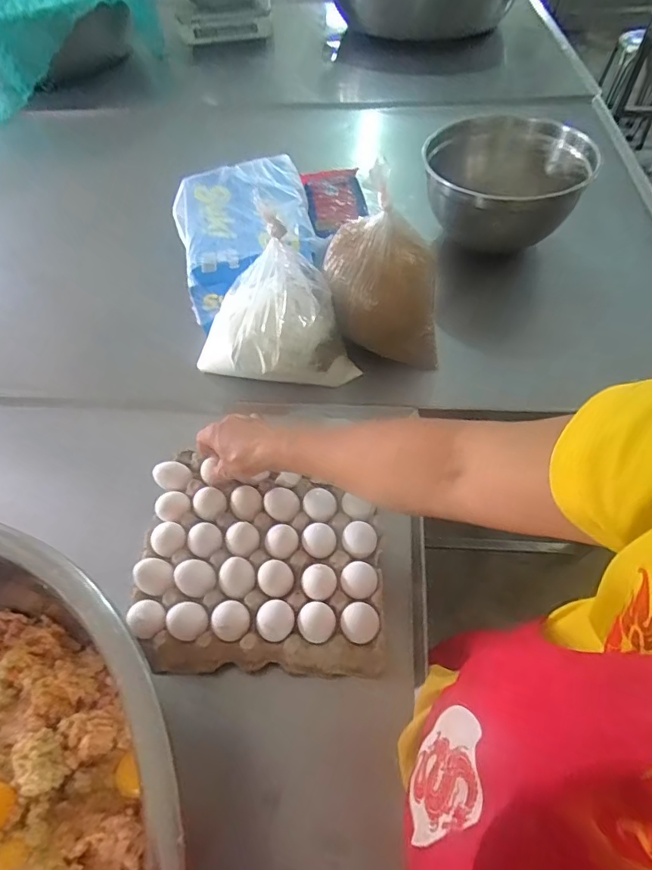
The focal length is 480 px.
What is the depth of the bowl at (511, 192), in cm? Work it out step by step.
Edge pixels: (423, 161), (601, 161)
Actual size ~ 34.9 cm
Size in the image = 601 - 423 = 178 px
Depth = focal length * actual size / size in the image = 480 * 34.9 / 178 = 94.1 cm
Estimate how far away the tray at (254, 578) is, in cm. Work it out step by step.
Edge pixels: (133, 569), (381, 569)
Actual size ~ 30.4 cm
Size in the image = 381 - 133 = 248 px
Depth = focal length * actual size / size in the image = 480 * 30.4 / 248 = 58.8 cm
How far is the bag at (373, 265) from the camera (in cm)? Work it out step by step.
Edge pixels: (380, 159), (380, 357)
Actual size ~ 30.9 cm
Size in the image = 357 - 159 = 198 px
Depth = focal length * actual size / size in the image = 480 * 30.9 / 198 = 74.9 cm
